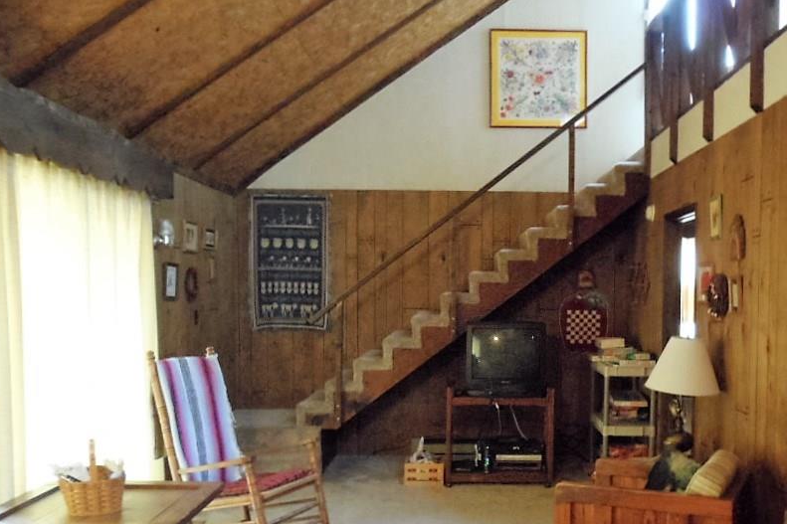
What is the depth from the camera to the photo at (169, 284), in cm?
556.7
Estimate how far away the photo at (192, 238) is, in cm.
598.4
